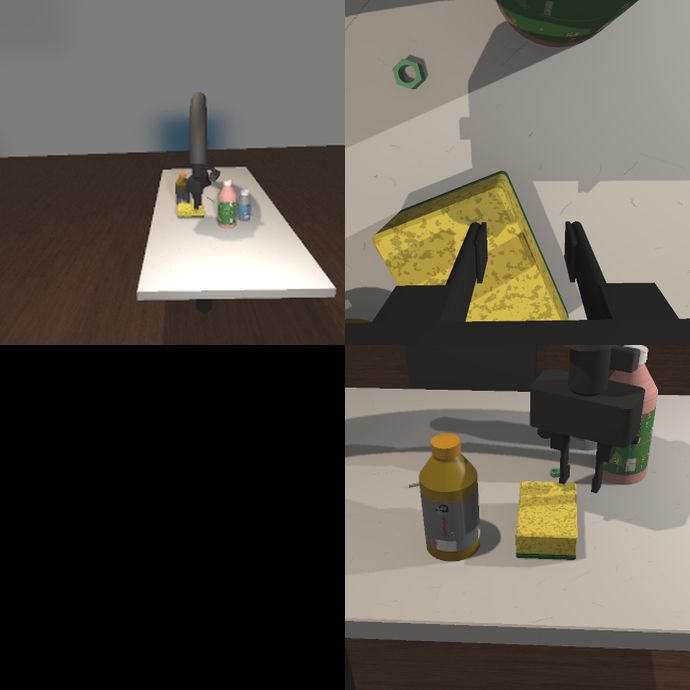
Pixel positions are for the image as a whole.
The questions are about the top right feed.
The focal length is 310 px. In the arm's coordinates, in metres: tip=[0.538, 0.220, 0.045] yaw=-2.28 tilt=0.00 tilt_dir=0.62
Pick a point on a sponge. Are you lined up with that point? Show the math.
Sponge: pixel (511, 251)
Going straight down, the gripper lands at: (526, 202)
Error right in the picture ~ -0.007 m
Error up in the picture ~ -0.012 m
Picture right, in the arm's axes = (cos(yaw), sin(yaw)) = (cos(-2.28), sin(-2.28)) = (-0.651, -0.759)
Picture up, in the arm's axes = (-sin(yaw), cos(yaw)) = (0.759, -0.651)
Move = error right * picture right + error up * picture up = -0.007 * (-0.651, -0.759) + (-0.012) * (0.759, -0.651) = (-0.005, 0.013) m
Target = tip + move = (0.538, 0.220) + (-0.005, 0.013) = (0.533, 0.233) m
Length of the move = sqrt((-0.005)**2 + 0.013**2) = 0.014 m
Lined up (within 0.02 m)? 0.014 < 0.02, so yes
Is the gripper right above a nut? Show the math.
Nut: pixel (400, 76)
Going straight down, the gripper lands at: (526, 202)
Error right in the picture ~ -0.063 m
Error up in the picture ~ 0.069 m
Picture right, in the arm's axes = (cos(yaw), sin(yaw)) = (cos(-2.28), sin(-2.28)) = (-0.651, -0.759)
Picture up, in the arm's axes = (-sin(yaw), cos(yaw)) = (0.759, -0.651)
Move = error right * picture right + error up * picture up = -0.063 * (-0.651, -0.759) + 0.069 * (0.759, -0.651) = (0.093, 0.003) m
Target = tip + move = (0.538, 0.220) + (0.093, 0.003) = (0.631, 0.223) m
Length of the move = sqrt(0.093**2 + 0.003**2) = 0.093 m
Lined up (within 0.02 m)? 0.093 >= 0.02, so no
